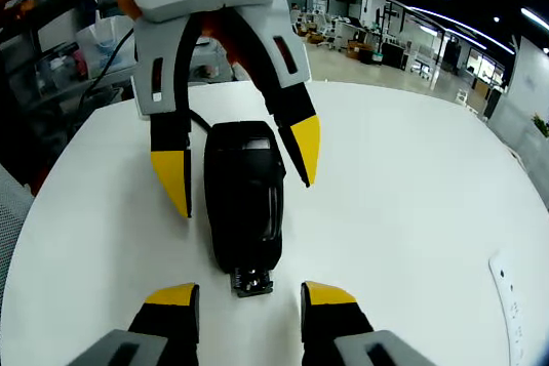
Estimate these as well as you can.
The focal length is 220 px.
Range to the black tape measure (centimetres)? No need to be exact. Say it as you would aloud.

Eleven centimetres.

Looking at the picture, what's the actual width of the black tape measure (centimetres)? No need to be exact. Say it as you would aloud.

Four centimetres.

